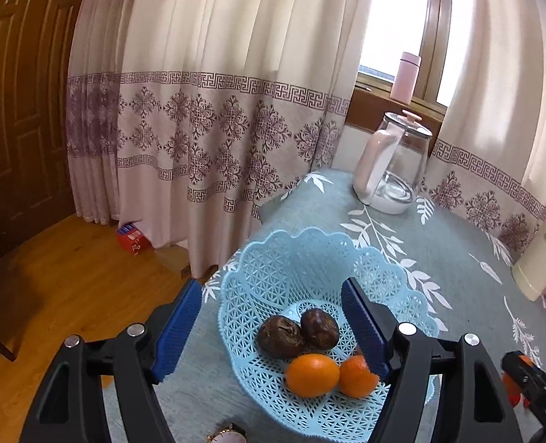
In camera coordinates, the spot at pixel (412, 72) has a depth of 50 centimeters.
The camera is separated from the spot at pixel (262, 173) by 76 centimeters.
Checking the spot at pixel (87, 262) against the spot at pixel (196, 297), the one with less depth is the spot at pixel (196, 297).
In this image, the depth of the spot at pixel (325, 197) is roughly 44 centimeters.
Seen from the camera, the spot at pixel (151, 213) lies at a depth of 110 centimeters.
